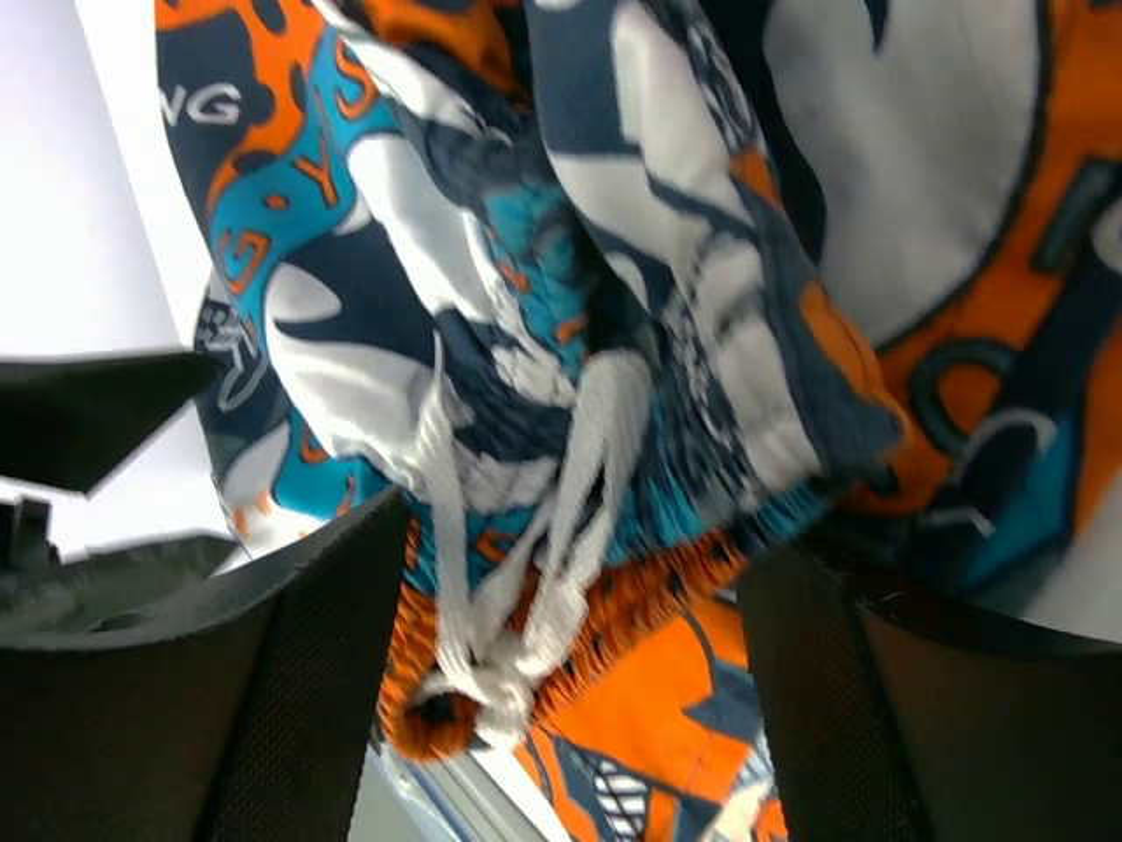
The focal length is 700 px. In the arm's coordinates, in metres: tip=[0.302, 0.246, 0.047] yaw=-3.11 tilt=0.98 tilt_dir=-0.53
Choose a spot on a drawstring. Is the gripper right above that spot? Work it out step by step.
Drawstring: pixel (497, 665)
Spot straight below the gripper: (570, 478)
Offset right in the picture ~ -0.001 m
Offset up in the picture ~ -0.043 m
Picture right, in the arm's axes = (cos(yaw), sin(yaw)) = (cos(-3.11), sin(-3.11)) = (-1.000, -0.032)
Picture up, in the arm's axes = (-sin(yaw), cos(yaw)) = (0.032, -1.000)
Move = offset right * picture right + offset up * picture up = -0.001 * (-1.000, -0.032) + (-0.043) * (0.032, -1.000) = (0.000, 0.043) m
New position = tip + move = (0.302, 0.246) + (0.000, 0.043) = (0.302, 0.289) m
Distance to move = sqrt(0.000**2 + 0.043**2) = 0.043 m
Lined up (within 0.02 m)? 0.043 >= 0.02, so no
